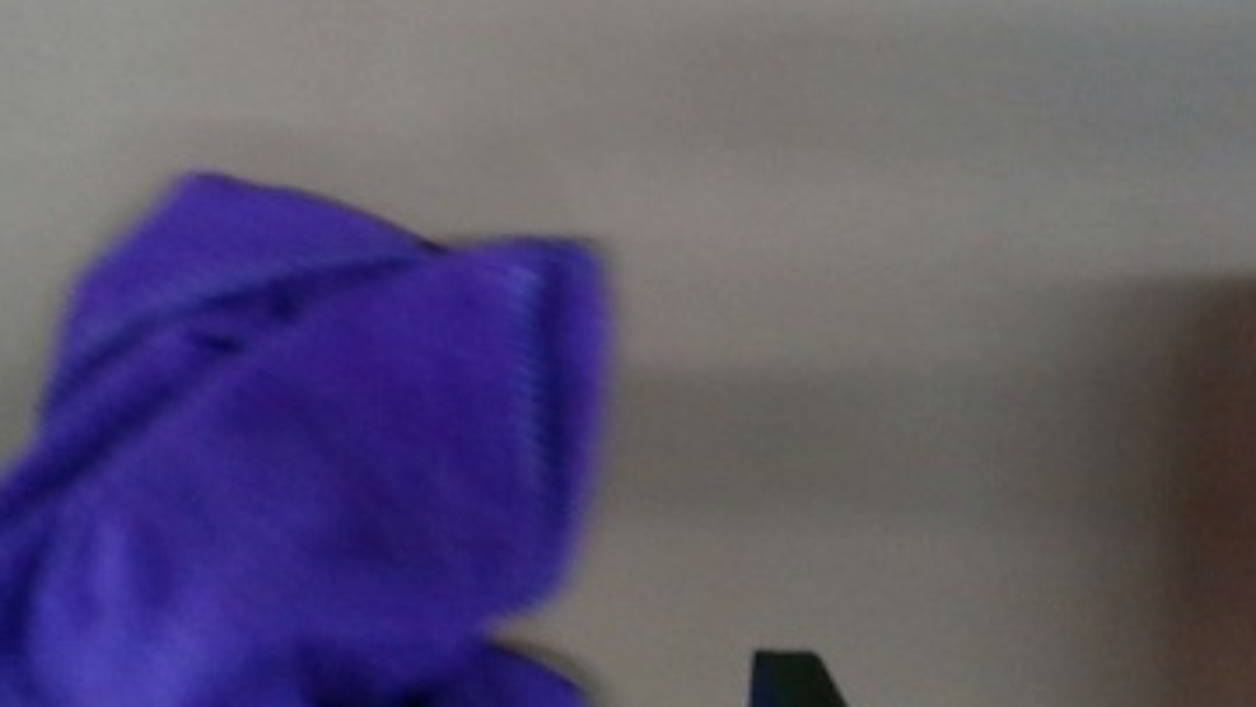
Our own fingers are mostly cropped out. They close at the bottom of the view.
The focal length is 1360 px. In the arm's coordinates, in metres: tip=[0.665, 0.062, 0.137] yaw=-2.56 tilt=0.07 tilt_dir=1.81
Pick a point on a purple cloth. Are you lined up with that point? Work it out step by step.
Purple cloth: at (313, 456)
Going straight down, the gripper lands at: (413, 359)
Gap right in the picture ≈ -0.020 m
Gap up in the picture ≈ -0.016 m
Picture right, in the arm's axes = (cos(yaw), sin(yaw)) = (cos(-2.56), sin(-2.56)) = (-0.836, -0.549)
Picture up, in the arm's axes = (-sin(yaw), cos(yaw)) = (0.549, -0.836)
Move = gap right × picture right + gap up × picture up = -0.020 × (-0.836, -0.549) + (-0.016) × (0.549, -0.836) = (0.008, 0.024) m
Goal = tip + move = (0.665, 0.062) + (0.008, 0.024) = (0.673, 0.086) m
Distance to move = √(0.008² + 0.024²) = 0.025 m
Lined up (within 0.02 m)? 0.025 ≥ 0.02, so no
